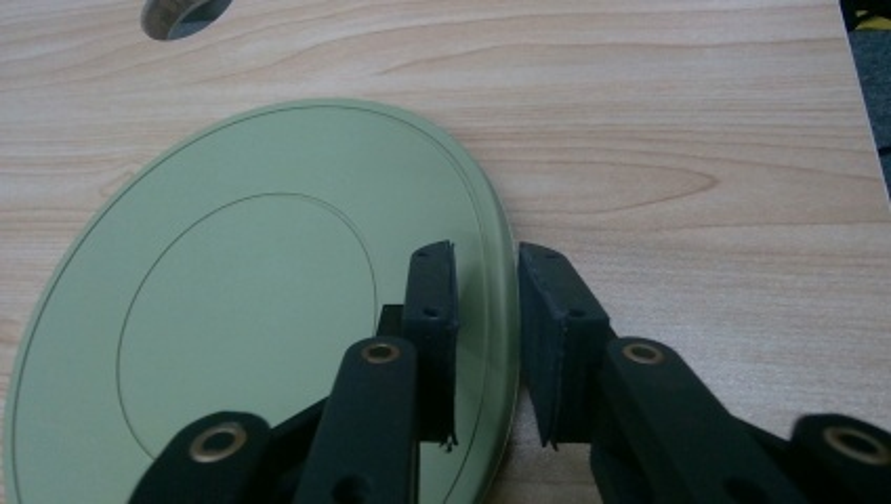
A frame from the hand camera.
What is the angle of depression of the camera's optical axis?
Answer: Approximately 65 deg.
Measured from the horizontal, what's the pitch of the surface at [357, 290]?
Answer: Approximately 1 deg.
